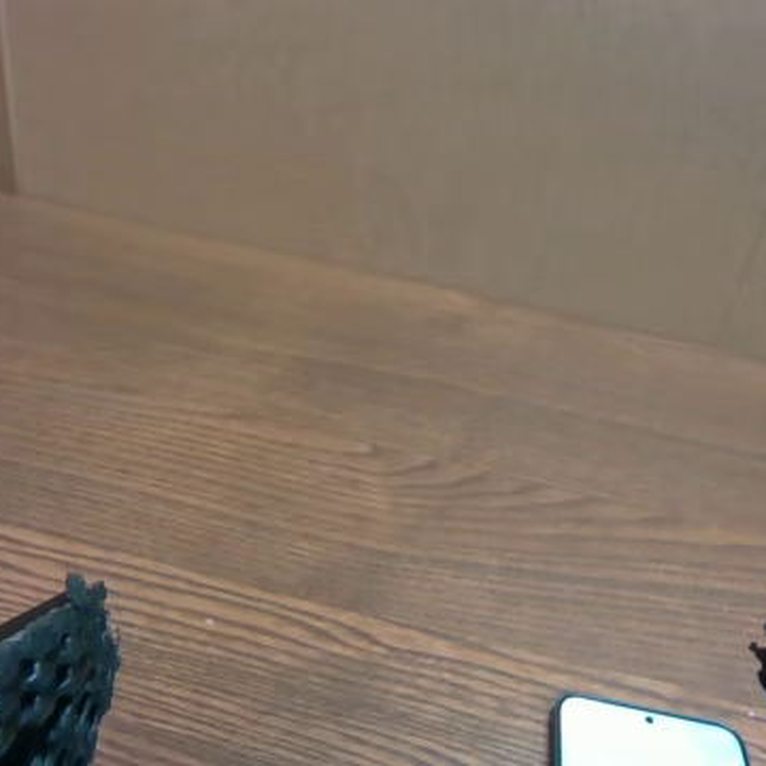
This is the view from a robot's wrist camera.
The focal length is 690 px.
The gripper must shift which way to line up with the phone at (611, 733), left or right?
For the phone at (611, 733), it's right.
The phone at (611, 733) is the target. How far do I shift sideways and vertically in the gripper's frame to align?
It's 6.5 cm right and 16.7 cm down.
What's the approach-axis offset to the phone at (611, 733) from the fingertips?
11.0 cm or so.
